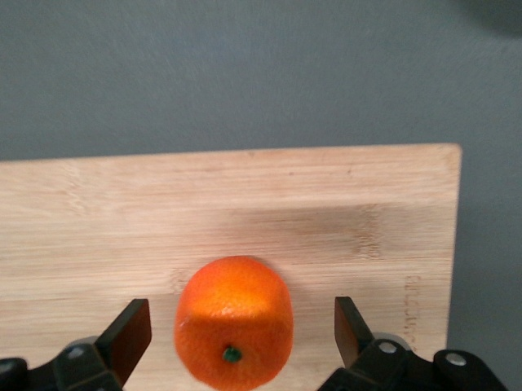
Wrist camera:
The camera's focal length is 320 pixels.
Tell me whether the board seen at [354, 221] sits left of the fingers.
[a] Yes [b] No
[b]
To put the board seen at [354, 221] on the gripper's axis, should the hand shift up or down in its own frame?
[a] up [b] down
[a]
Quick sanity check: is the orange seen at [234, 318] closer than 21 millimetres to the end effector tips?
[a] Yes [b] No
[a]
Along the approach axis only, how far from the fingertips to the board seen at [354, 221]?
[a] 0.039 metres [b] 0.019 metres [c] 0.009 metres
[a]
